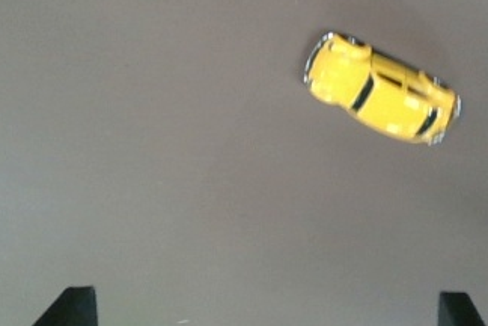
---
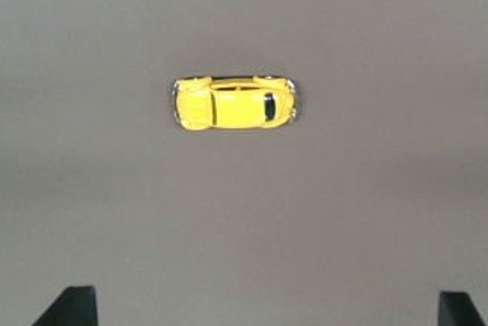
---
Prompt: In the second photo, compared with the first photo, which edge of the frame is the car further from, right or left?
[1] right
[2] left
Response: 1

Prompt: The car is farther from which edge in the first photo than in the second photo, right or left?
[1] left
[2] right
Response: 1

